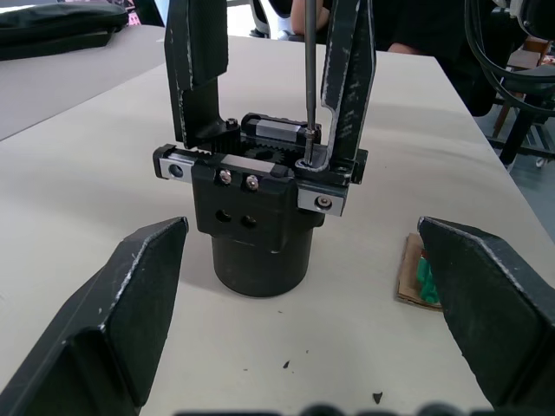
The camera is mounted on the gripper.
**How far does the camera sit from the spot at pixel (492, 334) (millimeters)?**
Approximately 68 mm

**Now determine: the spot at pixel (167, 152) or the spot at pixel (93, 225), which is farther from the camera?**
The spot at pixel (93, 225)

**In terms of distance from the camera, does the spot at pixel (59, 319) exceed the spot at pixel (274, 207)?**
Nope

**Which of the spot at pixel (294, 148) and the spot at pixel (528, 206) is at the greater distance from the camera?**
The spot at pixel (528, 206)

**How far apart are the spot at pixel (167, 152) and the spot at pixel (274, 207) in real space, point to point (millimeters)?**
Approximately 51 mm

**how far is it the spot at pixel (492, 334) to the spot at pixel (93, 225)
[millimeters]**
Approximately 192 mm

